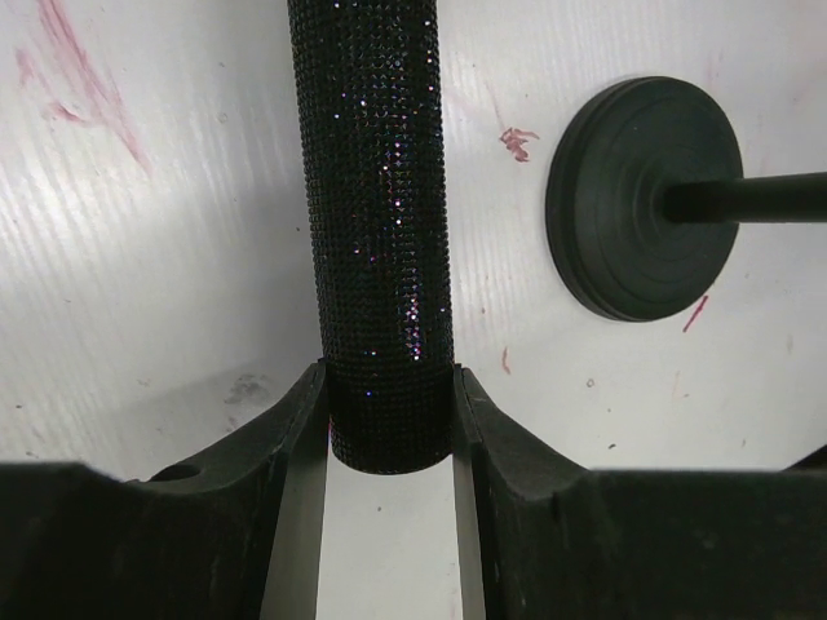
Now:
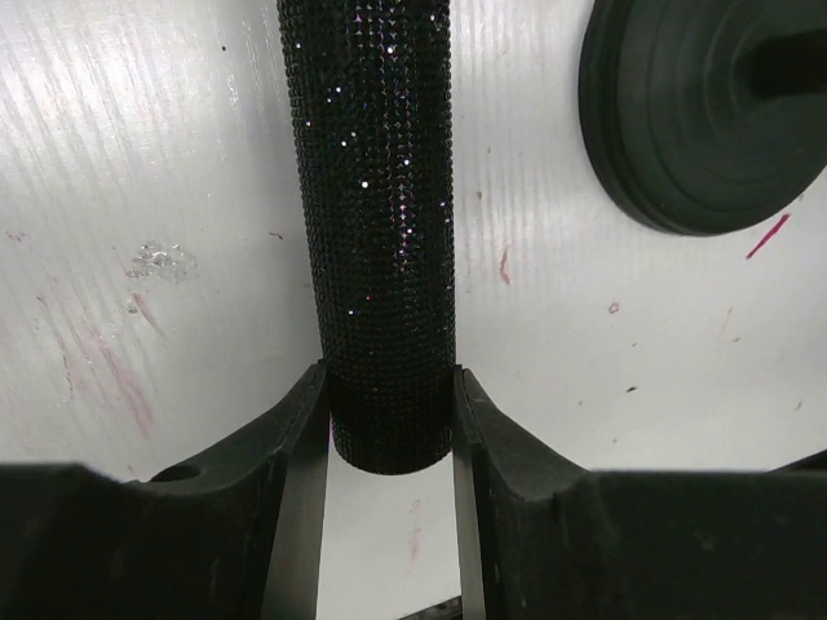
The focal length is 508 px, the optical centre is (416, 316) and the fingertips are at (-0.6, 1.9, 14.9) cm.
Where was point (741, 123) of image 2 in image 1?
[662, 241]
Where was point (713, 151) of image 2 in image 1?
[646, 263]
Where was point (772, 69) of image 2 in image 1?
[677, 207]
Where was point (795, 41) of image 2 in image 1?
[688, 190]
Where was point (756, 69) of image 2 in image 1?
[666, 205]
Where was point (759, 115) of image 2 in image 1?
[674, 235]
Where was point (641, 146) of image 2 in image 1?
[596, 264]
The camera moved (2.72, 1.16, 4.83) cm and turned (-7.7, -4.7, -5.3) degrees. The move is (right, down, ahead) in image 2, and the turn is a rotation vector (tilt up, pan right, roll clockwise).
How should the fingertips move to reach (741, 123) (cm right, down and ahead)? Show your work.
Same point in image 1: (662, 241)
Lens distortion: small
With the camera's turn undone = (662, 241) rotated by (7.7, 4.7, 5.3) degrees = (733, 191)
Disparity in y = 191 − 123 = 68 px
Pixels from centre = 191 − 316 = -125 px
Depth = (focal length × move down − pixels from centre × move ahead) / disparity = (508 × 1.16 − (-125) × 4.83) / 68 = (589.28 − (-603.75)) / 68 = 1193.03 / 68 = 17.5 cm
Right of the camera = (x − centre x) × depth / focal length = (741 − 416) × 17.5 / 508 = 11.2 cm
Down from the camera = (y − centre y) × depth / focal length = (123 − 316) × 17.5 / 508 = -6.6 cm
From the fingertips = (right, down, depth) − fingertips = (11.2, -6.6, 17.5) − (-0.6, 1.9, 14.9) = (11.8, -8.5, 2.6) cm
Between the fingers? no
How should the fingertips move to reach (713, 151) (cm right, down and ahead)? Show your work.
Same point in image 1: (646, 263)
Lens distortion: small
With the camera's turn undone = (646, 263) rotated by (7.7, 4.7, 5.3) degrees = (711, 214)
Disparity in y = 214 − 151 = 63 px
Pixels from centre = 214 − 316 = -102 px
Depth = (focal length × move down − pixels from centre × move ahead) / disparity = (508 × 1.16 − (-102) × 4.83) / 63 = (589.28 − (-492.66)) / 63 = 1081.94 / 63 = 17.2 cm
Right of the camera = (x − centre x) × depth / focal length = (713 − 416) × 17.2 / 508 = 10.1 cm
Down from the camera = (y − centre y) × depth / focal length = (151 − 316) × 17.2 / 508 = -5.6 cm
From the fingertips = (right, down, depth) − fingertips = (10.1, -5.6, 17.2) − (-0.6, 1.9, 14.9) = (10.7, -7.5, 2.3) cm
Between the fingers? no
